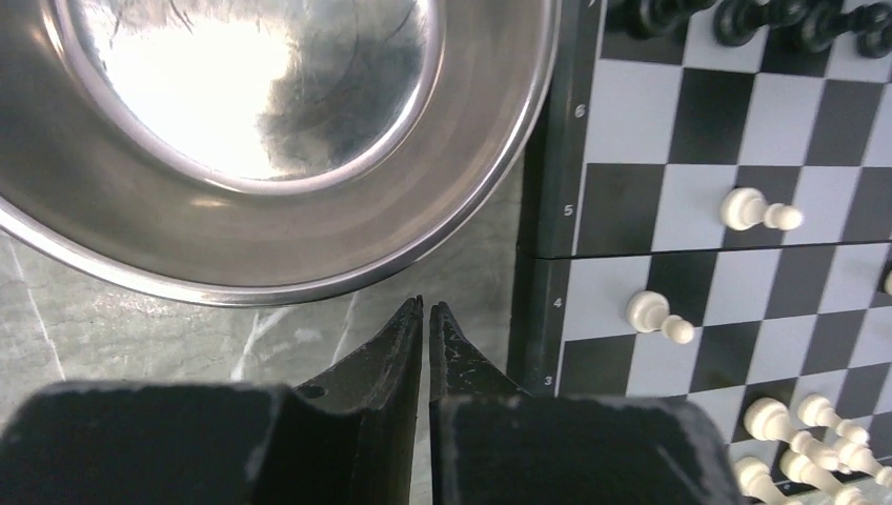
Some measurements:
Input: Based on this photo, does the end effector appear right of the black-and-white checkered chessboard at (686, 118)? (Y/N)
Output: N.
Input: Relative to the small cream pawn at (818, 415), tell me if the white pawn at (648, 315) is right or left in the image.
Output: Left.
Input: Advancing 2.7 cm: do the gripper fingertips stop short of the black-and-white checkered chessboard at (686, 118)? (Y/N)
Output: Y.
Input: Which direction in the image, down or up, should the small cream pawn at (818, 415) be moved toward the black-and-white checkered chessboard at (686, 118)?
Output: Up.
